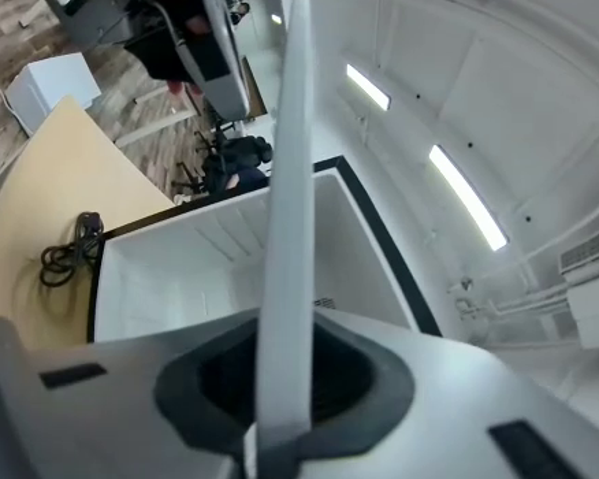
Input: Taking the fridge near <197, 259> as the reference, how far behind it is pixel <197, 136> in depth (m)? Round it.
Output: 2.7
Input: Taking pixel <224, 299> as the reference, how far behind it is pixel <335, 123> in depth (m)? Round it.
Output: 3.6
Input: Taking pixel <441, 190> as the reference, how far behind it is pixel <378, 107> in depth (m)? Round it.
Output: 0.5
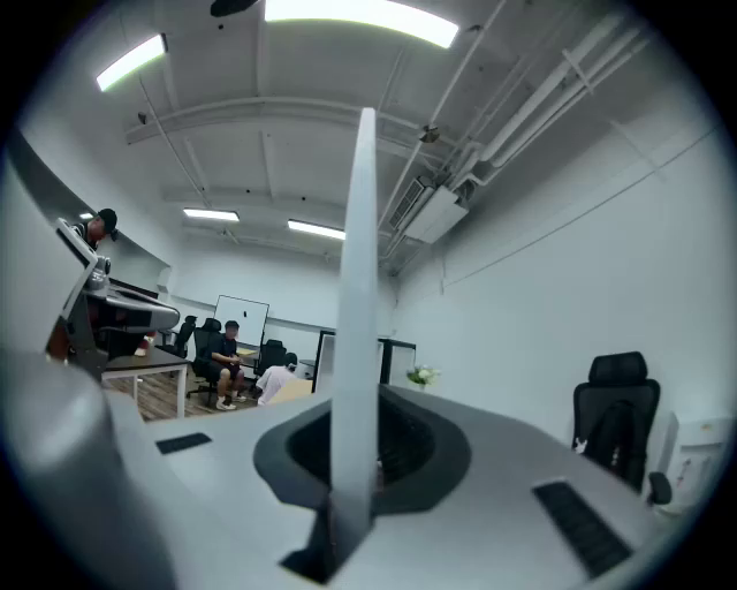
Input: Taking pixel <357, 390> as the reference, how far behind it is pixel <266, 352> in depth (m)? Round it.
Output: 3.1
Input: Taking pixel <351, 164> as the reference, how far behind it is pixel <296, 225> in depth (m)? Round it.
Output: 0.5
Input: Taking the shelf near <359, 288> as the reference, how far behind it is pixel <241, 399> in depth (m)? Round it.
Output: 2.0
